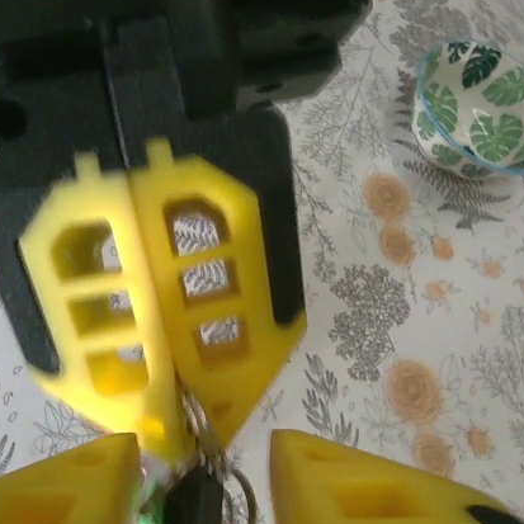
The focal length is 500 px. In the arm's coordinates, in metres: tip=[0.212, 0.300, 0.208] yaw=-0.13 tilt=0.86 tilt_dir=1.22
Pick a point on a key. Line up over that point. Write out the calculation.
Key: at (193, 501)
Going straight down, the gripper lands at: (201, 455)
Offset right in the picture ≈ 0.000 m
Offset up in the picture ≈ -0.009 m
Picture right, in the arm's axes = (cos(yaw), sin(yaw)) = (cos(-0.13), sin(-0.13)) = (0.992, -0.130)
Picture up, in the arm's axes = (-sin(yaw), cos(yaw)) = (0.130, 0.992)
Move = offset right × picture right + offset up × picture up = 0.000 × (0.992, -0.130) + (-0.009) × (0.130, 0.992) = (-0.001, -0.009) m
Goal = tip + move = (0.212, 0.300) + (-0.001, -0.009) = (0.211, 0.291) m
Length of the move = √((-0.001)² + (-0.009)²) = 0.009 m
Lined up to begin with (within 0.02 m)? 0.009 < 0.02, so yes
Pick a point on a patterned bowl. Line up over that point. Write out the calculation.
Patterned bowl: at (487, 119)
Going straight down, the gripper lands at: (201, 455)
Offset right in the picture ≈ 0.295 m
Offset up in the picture ≈ 0.265 m
Picture right, in the arm's axes = (cos(yaw), sin(yaw)) = (cos(-0.13), sin(-0.13)) = (0.992, -0.130)
Picture up, in the arm's axes = (-sin(yaw), cos(yaw)) = (0.130, 0.992)
Move = offset right × picture right + offset up × picture up = 0.295 × (0.992, -0.130) + 0.265 × (0.130, 0.992) = (0.327, 0.225) m
Goal = tip + move = (0.212, 0.300) + (0.327, 0.225) = (0.539, 0.525) m
Length of the move = √(0.327² + 0.225²) = 0.397 m
Lined up to begin with (within 0.02 m)? 0.397 ≥ 0.02, so no
